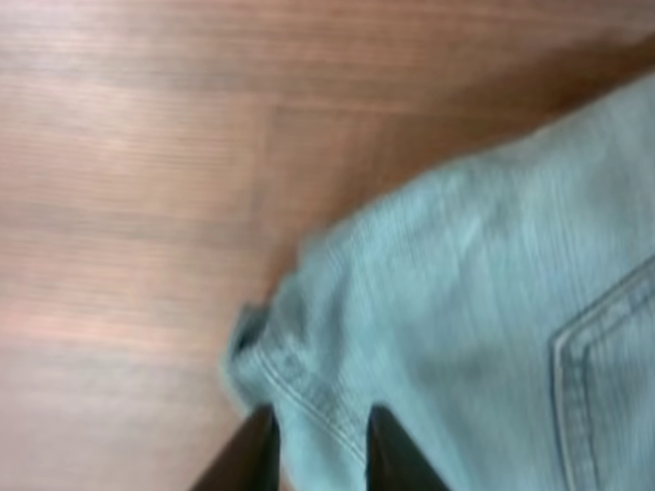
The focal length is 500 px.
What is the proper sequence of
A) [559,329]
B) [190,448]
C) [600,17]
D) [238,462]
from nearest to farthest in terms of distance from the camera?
[238,462] < [600,17] < [559,329] < [190,448]

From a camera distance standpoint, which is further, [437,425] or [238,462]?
[437,425]

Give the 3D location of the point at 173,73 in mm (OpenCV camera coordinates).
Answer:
(-49, -55, 161)

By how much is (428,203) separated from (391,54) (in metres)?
0.048

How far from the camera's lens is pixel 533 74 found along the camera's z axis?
15.8 cm

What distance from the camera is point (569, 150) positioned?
15.5cm

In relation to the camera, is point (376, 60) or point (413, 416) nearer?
point (376, 60)

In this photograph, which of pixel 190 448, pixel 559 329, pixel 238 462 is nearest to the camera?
pixel 238 462

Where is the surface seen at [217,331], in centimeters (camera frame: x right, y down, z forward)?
(-4.2, 3.2, 18.9)

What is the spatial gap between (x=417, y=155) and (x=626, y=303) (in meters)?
0.088

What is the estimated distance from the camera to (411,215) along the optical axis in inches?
6.47

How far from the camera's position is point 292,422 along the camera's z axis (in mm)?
191

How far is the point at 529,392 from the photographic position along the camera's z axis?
18.1 centimetres

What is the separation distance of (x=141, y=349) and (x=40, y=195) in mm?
67

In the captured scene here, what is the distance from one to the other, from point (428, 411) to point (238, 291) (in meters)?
0.084

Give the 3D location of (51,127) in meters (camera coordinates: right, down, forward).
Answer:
(-0.093, -0.040, 0.168)

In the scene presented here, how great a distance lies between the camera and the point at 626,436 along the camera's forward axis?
183 millimetres

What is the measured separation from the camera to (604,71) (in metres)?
0.157

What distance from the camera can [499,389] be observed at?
18.2 centimetres

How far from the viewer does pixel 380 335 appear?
179 millimetres

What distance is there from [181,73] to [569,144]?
4.89 inches

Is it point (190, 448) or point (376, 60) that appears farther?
point (190, 448)
